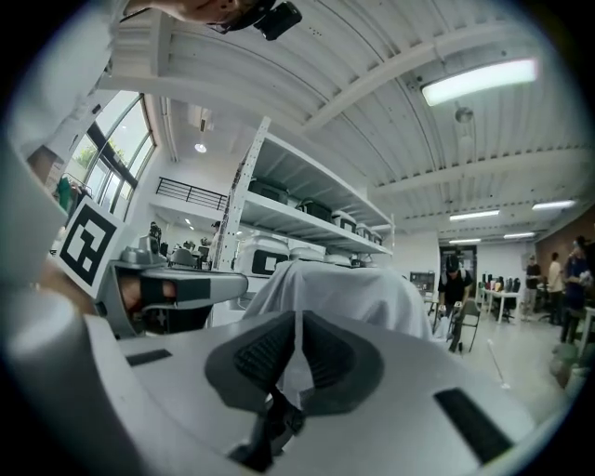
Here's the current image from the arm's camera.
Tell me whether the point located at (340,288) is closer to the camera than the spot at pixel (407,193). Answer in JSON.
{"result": true}

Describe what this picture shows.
A fisheye view past a gripper's dark ribbed fingers shows a large workshop-like room with a grey cloth draped over something, white shelving holding bins, a black-and-white square marker, and people in the background.

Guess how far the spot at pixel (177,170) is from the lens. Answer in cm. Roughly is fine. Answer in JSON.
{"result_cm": 476}

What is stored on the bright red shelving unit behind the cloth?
The shelving unit is white rather than red, and it holds bins or boxes.

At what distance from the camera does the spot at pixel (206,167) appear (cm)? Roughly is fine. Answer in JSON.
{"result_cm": 545}

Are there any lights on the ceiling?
Yes, there are several lit light fixtures on the ceiling.

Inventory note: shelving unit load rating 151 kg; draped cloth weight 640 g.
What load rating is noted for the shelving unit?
The shelving unit's load rating is noted as 151 kg.

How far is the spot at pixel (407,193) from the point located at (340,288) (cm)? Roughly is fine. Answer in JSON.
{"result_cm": 343}

